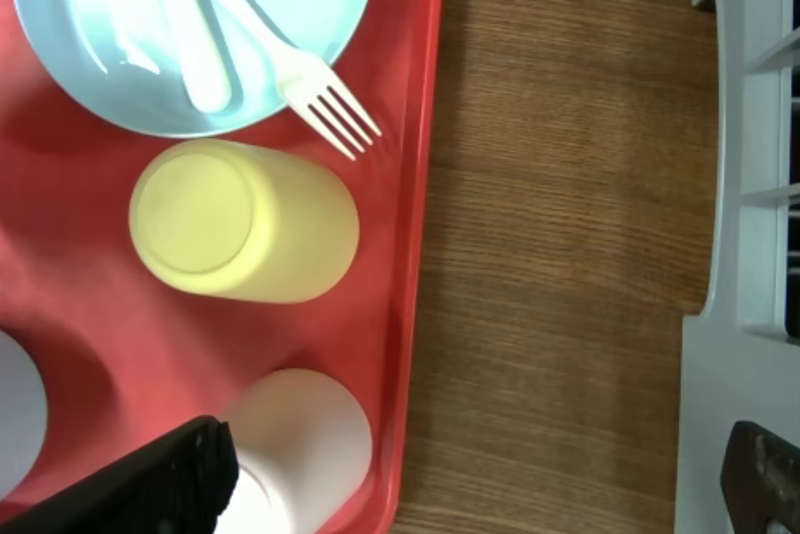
Operator: Counting pixel columns from the left edge, does the yellow cup come after the middle column?
A: yes
B: no
Robot: B
Operator: Would tapping the red tray at [151, 353] from the left move it closer to the middle of the image?
A: no
B: yes
Robot: B
